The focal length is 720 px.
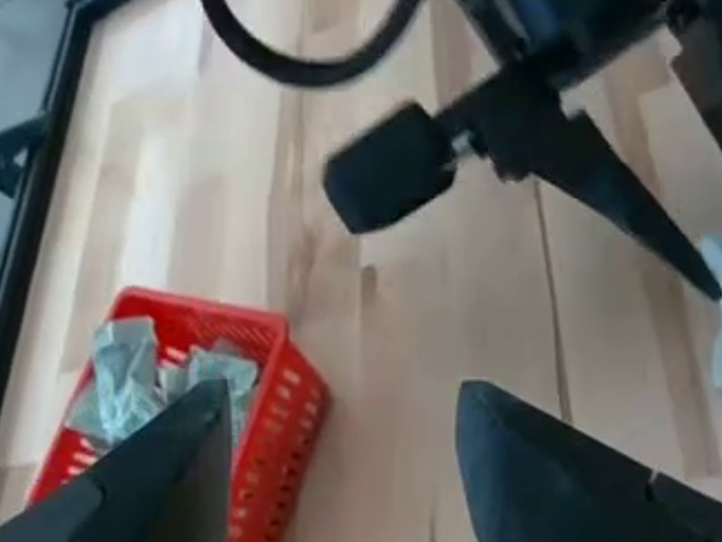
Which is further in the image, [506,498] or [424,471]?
[424,471]

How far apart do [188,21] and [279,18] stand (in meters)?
0.099

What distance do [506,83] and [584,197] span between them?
4.1 cm

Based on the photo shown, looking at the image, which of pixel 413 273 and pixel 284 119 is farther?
pixel 284 119

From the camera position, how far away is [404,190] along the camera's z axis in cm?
21.4

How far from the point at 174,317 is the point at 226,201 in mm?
108

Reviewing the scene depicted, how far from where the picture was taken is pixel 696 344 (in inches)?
10.10

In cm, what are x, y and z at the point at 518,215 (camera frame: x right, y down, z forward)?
(6.5, -2.3, 31.4)

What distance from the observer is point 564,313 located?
28.4cm

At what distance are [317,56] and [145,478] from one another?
0.389 metres

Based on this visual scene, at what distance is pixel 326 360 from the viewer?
333 mm

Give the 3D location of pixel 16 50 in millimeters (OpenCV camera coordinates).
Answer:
(-1373, -882, 2751)

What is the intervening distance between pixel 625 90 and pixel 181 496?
0.953ft

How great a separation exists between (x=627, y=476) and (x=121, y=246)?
1.383 feet

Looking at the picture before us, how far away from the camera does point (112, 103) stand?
53.6 centimetres

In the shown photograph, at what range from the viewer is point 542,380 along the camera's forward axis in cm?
27.8

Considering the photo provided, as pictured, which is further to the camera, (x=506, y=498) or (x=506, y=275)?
(x=506, y=275)

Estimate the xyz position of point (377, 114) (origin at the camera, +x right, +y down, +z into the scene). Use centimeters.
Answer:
(0.8, -8.1, 38.3)

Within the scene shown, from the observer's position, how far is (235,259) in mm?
393

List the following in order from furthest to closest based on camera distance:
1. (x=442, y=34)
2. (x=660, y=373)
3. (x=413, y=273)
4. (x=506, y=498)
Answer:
(x=442, y=34) → (x=413, y=273) → (x=660, y=373) → (x=506, y=498)

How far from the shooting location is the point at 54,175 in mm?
535

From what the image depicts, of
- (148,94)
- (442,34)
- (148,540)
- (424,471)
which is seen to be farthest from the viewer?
(148,94)

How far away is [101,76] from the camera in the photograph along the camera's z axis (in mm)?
564
